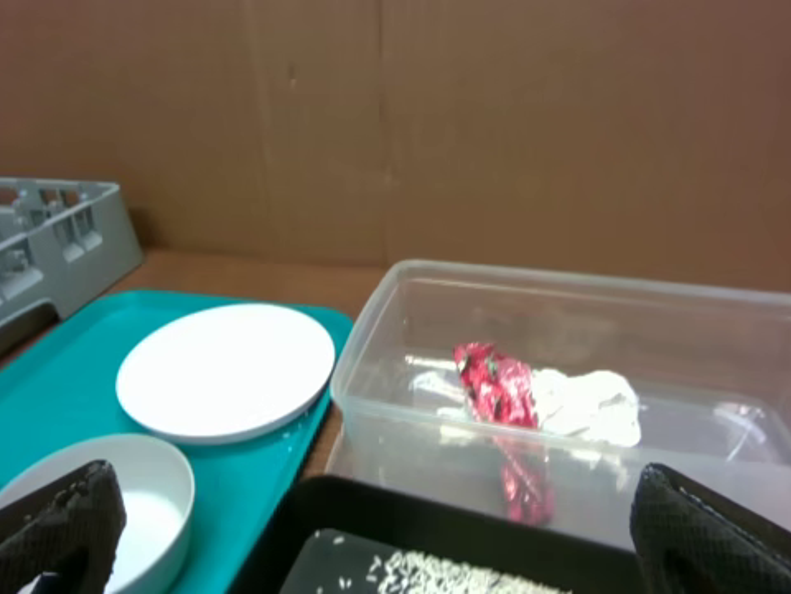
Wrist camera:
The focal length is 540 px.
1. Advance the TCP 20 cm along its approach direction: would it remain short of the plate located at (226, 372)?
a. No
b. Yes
b. Yes
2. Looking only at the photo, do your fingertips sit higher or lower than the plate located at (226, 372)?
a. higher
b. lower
b. lower
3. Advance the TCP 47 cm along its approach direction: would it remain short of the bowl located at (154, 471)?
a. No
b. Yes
a. No
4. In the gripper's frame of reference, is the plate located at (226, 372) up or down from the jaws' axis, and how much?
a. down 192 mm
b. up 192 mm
a. down 192 mm
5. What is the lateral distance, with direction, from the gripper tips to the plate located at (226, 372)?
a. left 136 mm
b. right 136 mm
a. left 136 mm
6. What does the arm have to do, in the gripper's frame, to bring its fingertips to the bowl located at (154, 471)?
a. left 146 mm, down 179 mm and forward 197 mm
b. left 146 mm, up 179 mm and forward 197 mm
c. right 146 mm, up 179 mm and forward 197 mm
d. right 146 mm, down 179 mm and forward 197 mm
a. left 146 mm, down 179 mm and forward 197 mm
